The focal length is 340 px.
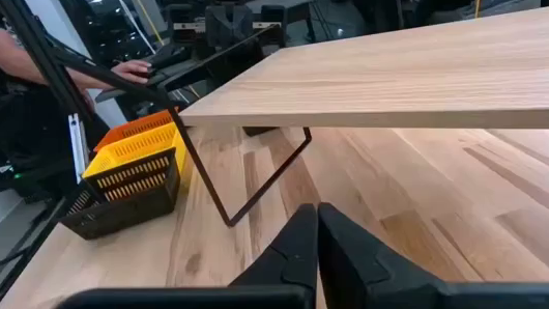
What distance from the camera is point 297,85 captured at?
1.012 feet

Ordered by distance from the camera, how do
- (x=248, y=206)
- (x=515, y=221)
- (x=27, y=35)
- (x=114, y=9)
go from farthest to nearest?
1. (x=114, y=9)
2. (x=27, y=35)
3. (x=248, y=206)
4. (x=515, y=221)

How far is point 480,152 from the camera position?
0.380 meters

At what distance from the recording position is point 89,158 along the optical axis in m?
0.743

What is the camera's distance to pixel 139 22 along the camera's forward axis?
3514 millimetres

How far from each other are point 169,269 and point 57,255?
0.690 feet

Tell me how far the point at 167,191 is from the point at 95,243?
128mm

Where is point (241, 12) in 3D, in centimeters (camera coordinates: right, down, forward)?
(-4.9, -21.3, 50.9)

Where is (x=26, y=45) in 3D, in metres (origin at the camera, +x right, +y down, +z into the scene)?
(-0.478, -0.211, 0.661)

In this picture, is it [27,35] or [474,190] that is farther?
[27,35]

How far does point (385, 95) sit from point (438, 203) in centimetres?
16.4

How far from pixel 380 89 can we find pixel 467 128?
0.074 metres

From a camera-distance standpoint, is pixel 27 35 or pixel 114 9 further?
pixel 114 9

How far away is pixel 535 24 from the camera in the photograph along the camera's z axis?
0.260 metres

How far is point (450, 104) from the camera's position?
0.630ft

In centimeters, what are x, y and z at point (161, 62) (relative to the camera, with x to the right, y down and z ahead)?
(-40.9, -33.2, 123.2)

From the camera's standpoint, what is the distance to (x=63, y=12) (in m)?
3.307

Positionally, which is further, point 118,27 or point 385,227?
point 118,27

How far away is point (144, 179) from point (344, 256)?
0.527m

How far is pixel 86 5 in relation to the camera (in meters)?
3.385

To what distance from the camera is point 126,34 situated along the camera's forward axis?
11.617 feet

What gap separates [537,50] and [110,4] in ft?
12.993

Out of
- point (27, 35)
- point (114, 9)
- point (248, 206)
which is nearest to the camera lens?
point (248, 206)
